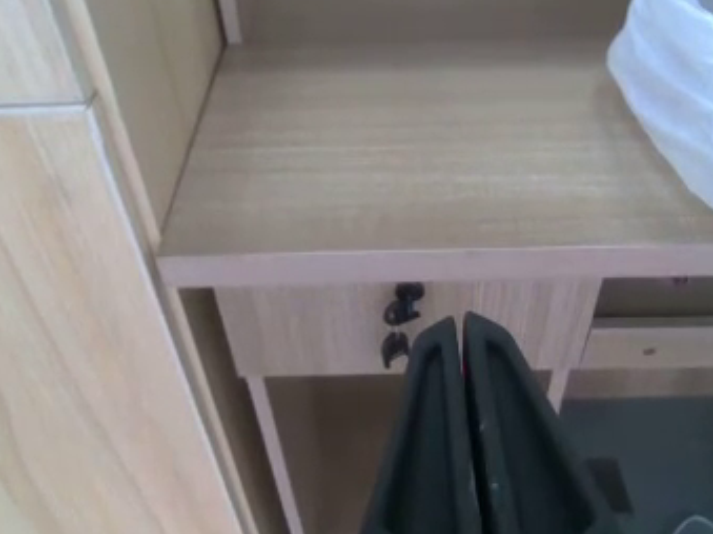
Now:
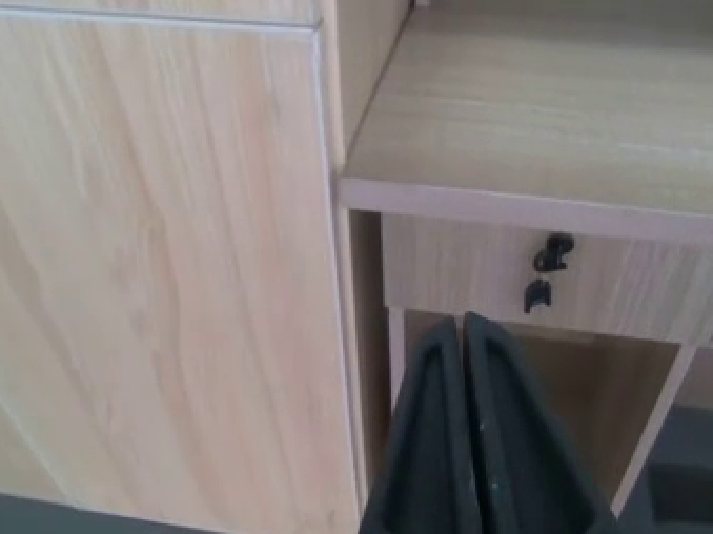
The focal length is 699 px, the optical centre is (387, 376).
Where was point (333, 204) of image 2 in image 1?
[156, 286]
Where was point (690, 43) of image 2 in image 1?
[515, 57]
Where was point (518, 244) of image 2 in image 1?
[366, 300]
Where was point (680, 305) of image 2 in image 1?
[543, 334]
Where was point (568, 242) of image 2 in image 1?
[418, 290]
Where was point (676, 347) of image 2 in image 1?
[548, 373]
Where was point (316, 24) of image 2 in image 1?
[88, 99]
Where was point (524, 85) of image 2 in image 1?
[351, 122]
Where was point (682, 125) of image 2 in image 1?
[516, 148]
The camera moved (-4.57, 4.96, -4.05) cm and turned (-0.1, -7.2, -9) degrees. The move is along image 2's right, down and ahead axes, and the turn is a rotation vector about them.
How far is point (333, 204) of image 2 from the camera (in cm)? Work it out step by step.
Match in image 1: (156, 286)
Lens distortion: small
Corrected for the turn = (156, 286) rotated by (0.1, 7.2, 9) degrees = (266, 260)
Disparity in x = 266 - 333 = -67 px
Pixels from centre = 266 - 387 = -121 px
Depth = (focal length · move right - pixels from centre · move ahead) / disparity = (699 · (-4.57) - (-121) · (-4.05)) / (-67) = (-3194.43 - 490.05) / (-67) = -3684.48 / (-67) = 55.0 cm
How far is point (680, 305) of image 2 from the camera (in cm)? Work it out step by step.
Match in image 1: (543, 334)
Lens distortion: small
Corrected for the turn = (543, 334) rotated by (0.1, 7.2, 9) degrees = (643, 364)
Disparity in y = 364 - 305 = 59 px
Pixels from centre = 364 - 376 = -12 px
Depth = (focal length · move down - pixels from centre · move ahead) / disparity = (699 · 4.96 - (-12) · (-4.05)) / 59 = (3467.04 - 48.6) / 59 = 3418.44 / 59 = 57.9 cm
